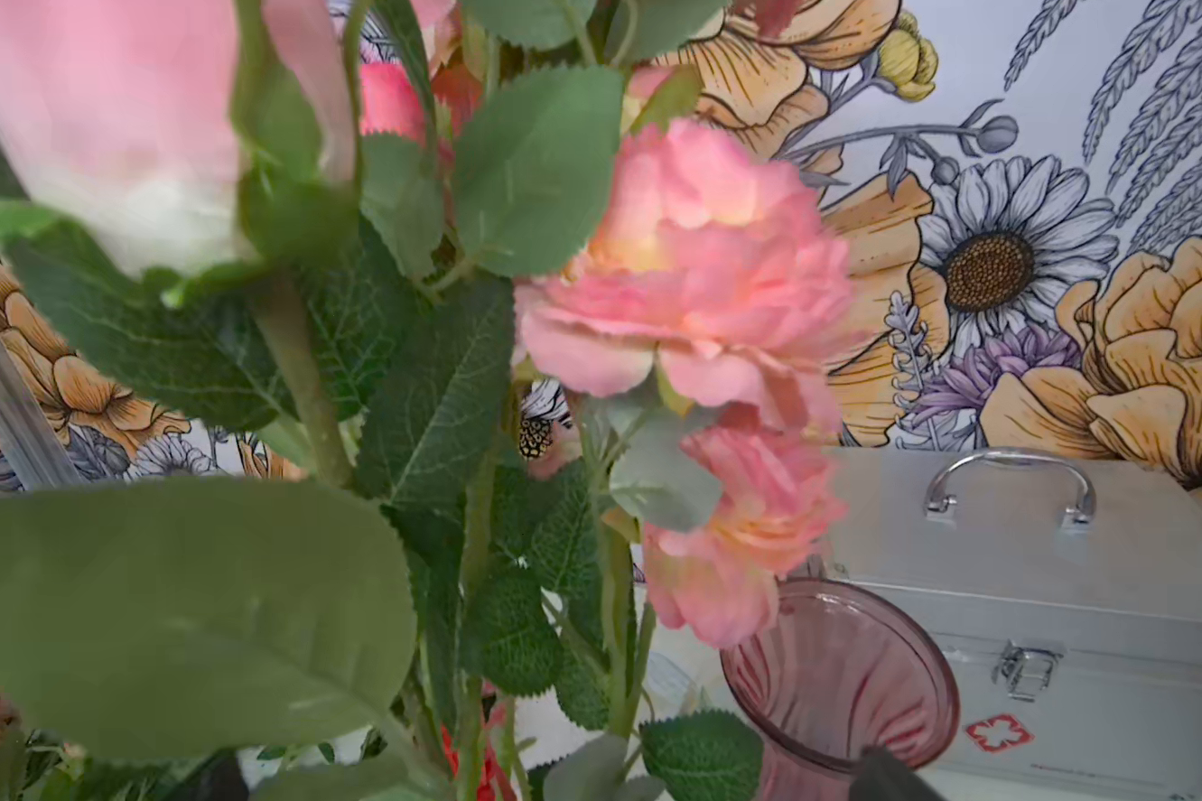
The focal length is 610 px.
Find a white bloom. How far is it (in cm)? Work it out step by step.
Location: (1015, 236)
Edge pixels: (992, 160), (1046, 325)
Apparent span = sqrt((1046 - 992)^2 + (325 - 160)^2) = 174 px
Actual span ≈ 12.0 cm
Depth = focal length * actual span / apparent span = 610 * 12.0 / 174 = 42.1 cm
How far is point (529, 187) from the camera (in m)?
0.11
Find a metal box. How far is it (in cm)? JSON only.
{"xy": [1123, 642], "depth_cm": 36.1}
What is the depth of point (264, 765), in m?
0.17
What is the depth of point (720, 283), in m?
0.10
